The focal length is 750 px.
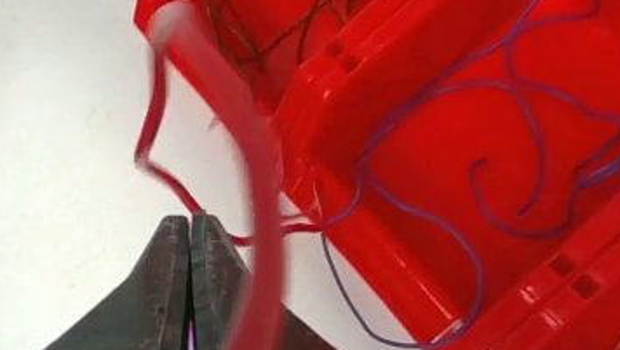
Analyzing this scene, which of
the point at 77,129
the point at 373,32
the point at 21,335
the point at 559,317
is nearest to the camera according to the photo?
the point at 559,317

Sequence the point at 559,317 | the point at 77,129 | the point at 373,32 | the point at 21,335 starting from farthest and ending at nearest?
the point at 77,129 > the point at 21,335 > the point at 373,32 > the point at 559,317

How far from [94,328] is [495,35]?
33.3 cm

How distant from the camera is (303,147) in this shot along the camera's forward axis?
1.095 feet

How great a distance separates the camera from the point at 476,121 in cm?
37.9

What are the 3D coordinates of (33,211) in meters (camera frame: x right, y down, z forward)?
(-0.160, 0.021, 0.413)

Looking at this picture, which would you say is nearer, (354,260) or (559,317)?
(559,317)

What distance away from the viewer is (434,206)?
371 millimetres

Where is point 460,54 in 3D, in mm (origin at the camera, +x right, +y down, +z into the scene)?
(71, -59, 378)

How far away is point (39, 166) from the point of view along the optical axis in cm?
42.0

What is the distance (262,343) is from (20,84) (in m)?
0.403

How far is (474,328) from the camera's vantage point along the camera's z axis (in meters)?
0.303

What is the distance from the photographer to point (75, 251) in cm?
40.1

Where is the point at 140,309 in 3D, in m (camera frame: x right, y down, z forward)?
(-0.022, 0.017, 0.092)

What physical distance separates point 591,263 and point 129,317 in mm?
224

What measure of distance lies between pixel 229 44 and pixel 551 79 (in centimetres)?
16.6

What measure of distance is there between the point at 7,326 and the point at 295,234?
0.167 metres

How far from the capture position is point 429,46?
0.344 metres

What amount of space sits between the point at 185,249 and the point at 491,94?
0.288m

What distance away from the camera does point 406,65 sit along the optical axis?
0.344 metres

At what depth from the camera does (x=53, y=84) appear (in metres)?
0.434
